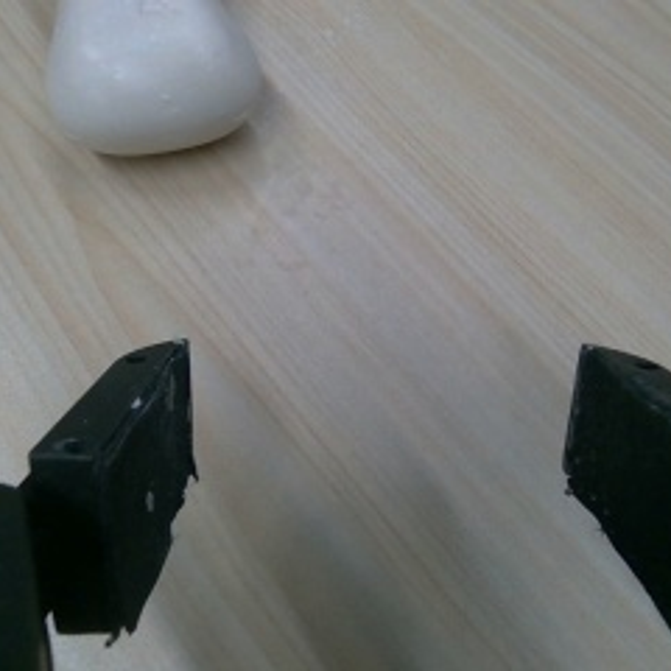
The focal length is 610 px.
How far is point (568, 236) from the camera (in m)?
0.163
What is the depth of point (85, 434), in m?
0.070
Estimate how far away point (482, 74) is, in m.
0.181
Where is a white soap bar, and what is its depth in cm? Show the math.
Location: (155, 79)
Edges: (48, 78), (261, 78)
Span in the image = 261 − 48 = 213 px
True span ≈ 4.9 cm
Distance = focal length × true span / span in the image = 610 × 4.9 / 213 = 14.0 cm
